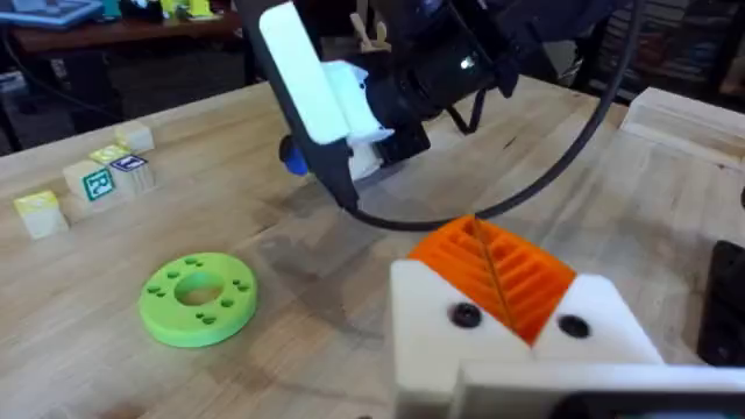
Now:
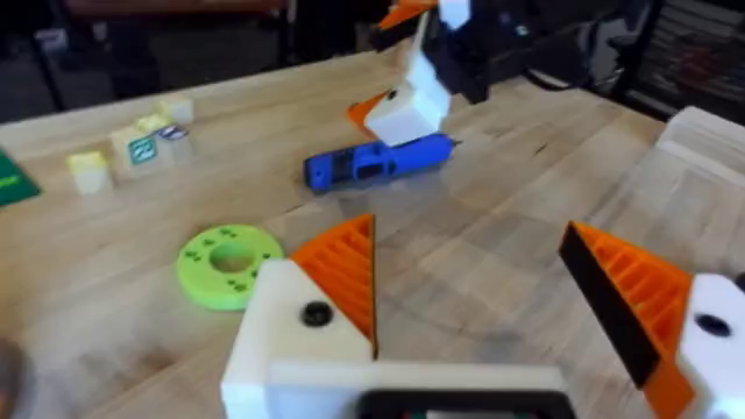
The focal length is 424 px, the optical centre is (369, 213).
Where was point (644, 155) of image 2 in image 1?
[610, 139]
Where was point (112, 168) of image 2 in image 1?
[67, 206]
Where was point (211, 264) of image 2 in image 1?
[176, 299]
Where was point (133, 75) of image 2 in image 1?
[93, 109]
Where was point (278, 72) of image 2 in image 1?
[238, 92]
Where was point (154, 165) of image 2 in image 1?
[112, 199]
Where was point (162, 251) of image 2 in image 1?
[124, 290]
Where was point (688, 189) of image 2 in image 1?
[657, 168]
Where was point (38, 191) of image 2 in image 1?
out of view
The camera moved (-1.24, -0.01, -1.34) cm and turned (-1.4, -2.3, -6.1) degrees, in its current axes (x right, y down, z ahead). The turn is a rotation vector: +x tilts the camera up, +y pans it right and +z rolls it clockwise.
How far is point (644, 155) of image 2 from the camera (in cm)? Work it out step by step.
Same point in image 1: (610, 139)
Lens distortion: small
Without the rotation = (610, 139) rotated by (1.4, 2.3, 6.1) degrees = (641, 154)
Disparity in x = 641 - 644 = -3 px, too small to triangulate
Depth: about 70.9 cm
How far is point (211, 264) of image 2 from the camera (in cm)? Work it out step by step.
Same point in image 1: (176, 299)
Lens distortion: small
Without the rotation = (176, 299) rotated by (1.4, 2.3, 6.1) degrees = (190, 267)
Disparity in x = 190 - 211 = -21 px
Pixels from centre = 190 - 369 = -179 px
Depth = (focal length * move right - pixels from centre * move ahead) / disparity = (424 * (-1.24) - (-179) * (-1.34)) / (-21) = (-525.76 - 239.86) / (-21) = -765.62 / (-21) = 36.5 cm
